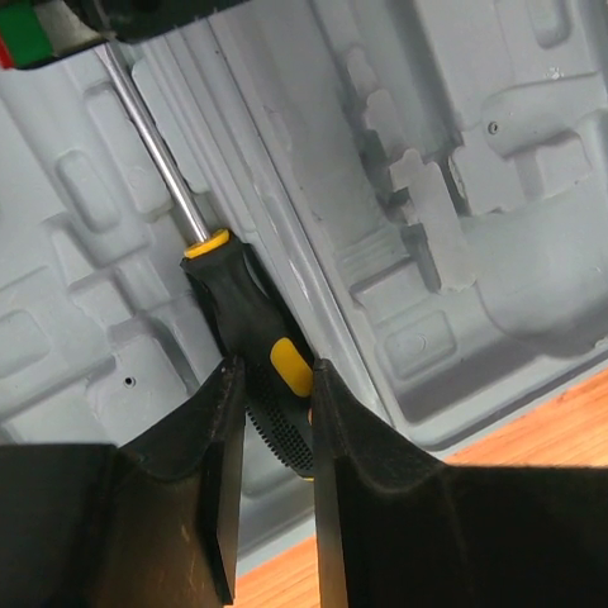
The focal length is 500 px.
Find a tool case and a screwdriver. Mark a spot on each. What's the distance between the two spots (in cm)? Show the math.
Tool case: at (445, 176), depth ~ 15.1 cm
Screwdriver: at (251, 322), depth ~ 13.4 cm
Gap across the image ~ 7.3 cm
Depth gap = 15.1 - 13.4 = 1.7 cm
Total distance = sqrt(gap across the image**2 + depth gap**2) = sqrt(7.3**2 + 1.7**2) = 7.5 cm
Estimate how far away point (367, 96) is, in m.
0.139
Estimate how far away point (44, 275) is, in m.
0.131
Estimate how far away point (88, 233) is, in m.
0.133
